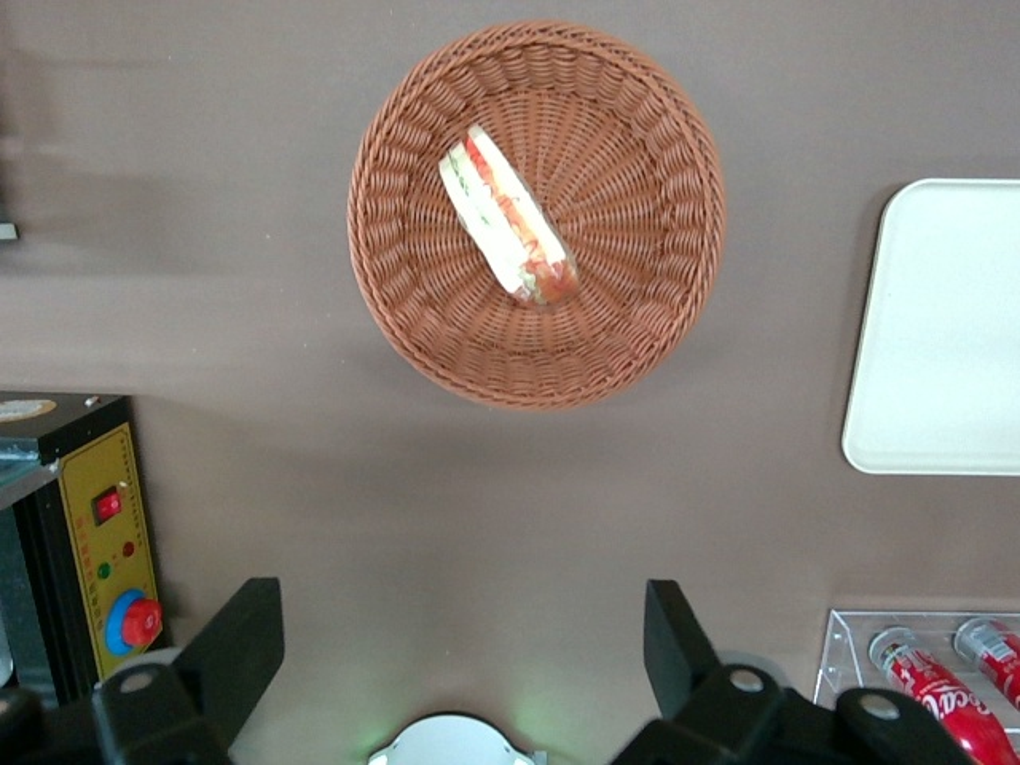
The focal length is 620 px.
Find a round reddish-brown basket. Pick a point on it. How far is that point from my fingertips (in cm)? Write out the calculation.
Where the fingertips would meet: pixel (468, 588), depth ≈ 16.3 cm
Round reddish-brown basket: pixel (638, 319), depth ≈ 53.0 cm
Forward = object depth - fingertip depth = 53.0 - 16.3 = 36.7 cm
Right of the fingertips ≈ 11.8 cm
Down from the fingertips ≈ -11.3 cm
Total distance = √(forward² + right² + down²) = √(36.7² + 11.8² + (-11.3)²) = 40.2 cm
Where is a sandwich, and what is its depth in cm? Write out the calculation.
Position in the image: (507, 219)
Opposite edges: (473, 241), (534, 200)
Span in the image = √((534 - 473)² + (241 - 200)²) = 73 px
Real span ≈ 5.2 cm
Depth = focal length × real span / span in the image = 620 × 5.2 / 73 = 44.2 cm
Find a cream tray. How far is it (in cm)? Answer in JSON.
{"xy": [949, 335], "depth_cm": 55.4}
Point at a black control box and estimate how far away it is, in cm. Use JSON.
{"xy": [80, 542], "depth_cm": 51.5}
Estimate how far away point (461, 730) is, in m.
0.658
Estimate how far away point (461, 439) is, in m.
0.594
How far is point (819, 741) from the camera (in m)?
0.097
